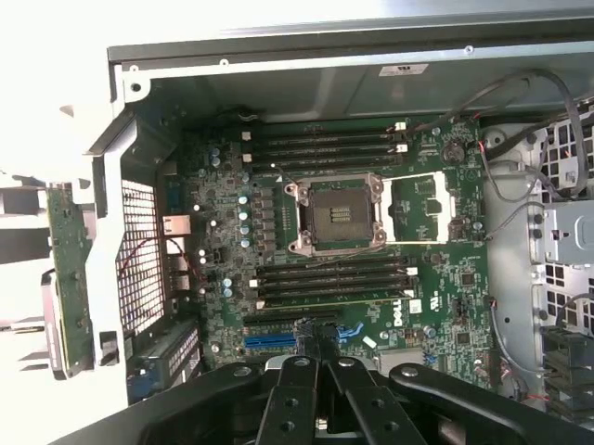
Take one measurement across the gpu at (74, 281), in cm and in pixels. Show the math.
True size ≈ 16.2 cm
Opposite edges: (64, 184), (83, 370)
Size in the image = √((83 − 64)² + (370 − 184)²) = 187 px
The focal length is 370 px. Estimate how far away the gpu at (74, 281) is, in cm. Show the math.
Distance from the camera = focal length × true size ÷ size in the image = 370 × 16.2 ÷ 187 = 32.1 cm
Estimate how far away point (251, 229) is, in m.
0.353
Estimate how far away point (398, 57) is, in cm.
20.6
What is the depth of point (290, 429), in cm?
7.3
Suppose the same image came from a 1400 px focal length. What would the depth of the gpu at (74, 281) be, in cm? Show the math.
Distance from the camera = focal length × true size ÷ size in the image = 1400 × 16.2 ÷ 187 = 121.3 cm
